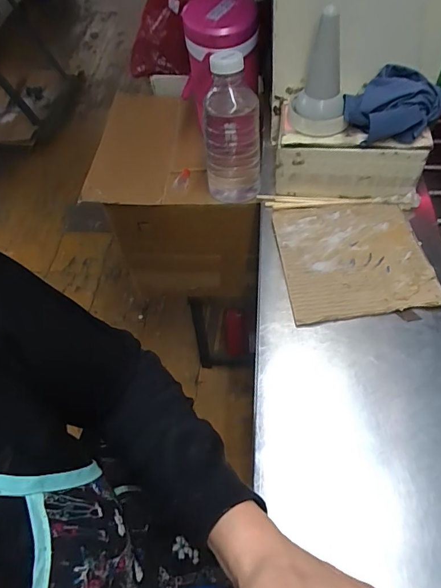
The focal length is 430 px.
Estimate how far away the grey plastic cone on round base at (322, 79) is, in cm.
52.6
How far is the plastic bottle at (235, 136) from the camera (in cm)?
67.4
